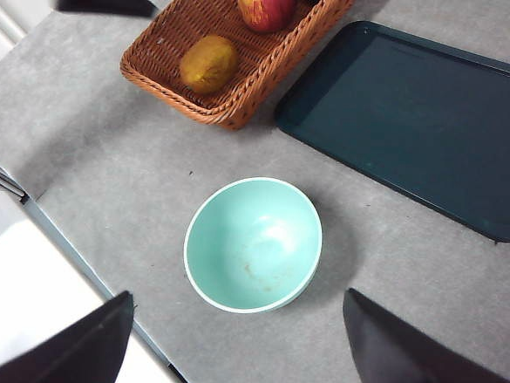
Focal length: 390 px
(1) How far must the arm move sideways so the gripper is aligned with the plate at pixel 405,114? A rough figure will do.
Solution: 6 inches right
(2) Does the end effector need a leftward or rightward shift to align with the yellow-brown fruit at pixel 209,64?
Solution: left
(3) How far must the fingertips go to be at the bowl at pixel 253,245? A rough figure will do.
Solution: 10 inches
(4) How far is the plate at pixel 405,114 from where the picture was taken? A rough figure will do.
Solution: 15 inches
(5) how far forward must the claw go to be level with the yellow-brown fruit at pixel 209,64
A rough figure will do.
Solution: 15 inches
